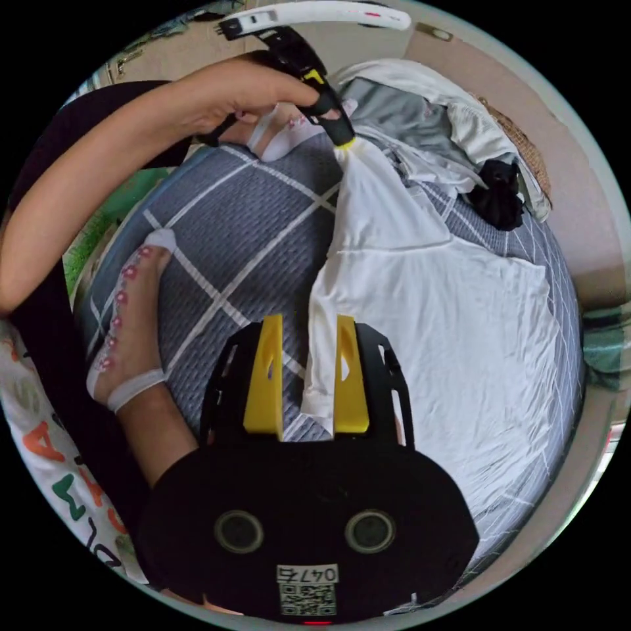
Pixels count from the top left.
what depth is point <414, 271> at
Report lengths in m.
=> 0.215m
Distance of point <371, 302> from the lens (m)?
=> 0.200m
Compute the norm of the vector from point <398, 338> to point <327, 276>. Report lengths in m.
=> 0.107m
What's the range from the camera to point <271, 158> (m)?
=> 0.223m
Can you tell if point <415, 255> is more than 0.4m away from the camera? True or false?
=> false
